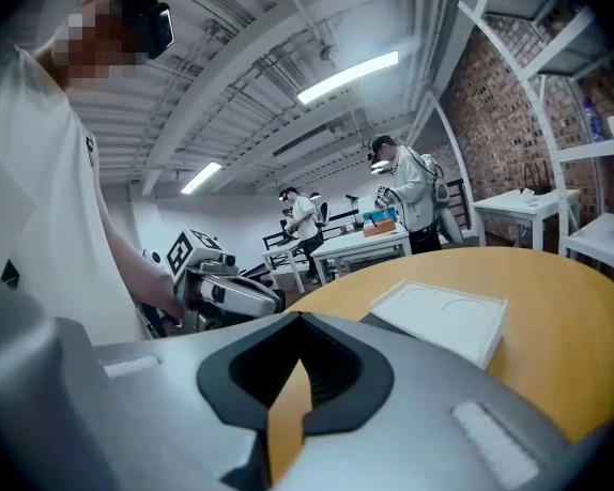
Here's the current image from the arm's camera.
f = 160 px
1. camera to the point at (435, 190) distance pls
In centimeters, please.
109.7 centimeters
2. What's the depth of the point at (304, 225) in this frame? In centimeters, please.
300.4 centimeters
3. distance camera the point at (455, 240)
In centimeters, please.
120.4 centimeters
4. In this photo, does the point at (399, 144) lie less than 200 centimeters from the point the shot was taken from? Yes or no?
yes
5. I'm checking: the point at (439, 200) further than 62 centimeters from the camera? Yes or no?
yes
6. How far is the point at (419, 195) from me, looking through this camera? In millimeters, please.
1101 millimeters
